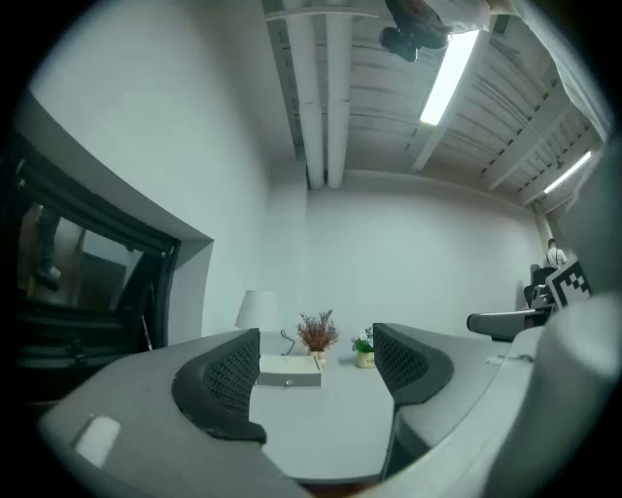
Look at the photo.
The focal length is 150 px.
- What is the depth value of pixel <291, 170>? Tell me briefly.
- 5 feet from the camera.
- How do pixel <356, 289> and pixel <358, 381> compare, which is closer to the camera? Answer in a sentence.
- Pixel <358, 381> is closer to the camera.
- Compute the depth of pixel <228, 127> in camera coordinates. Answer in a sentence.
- That's 2 feet.
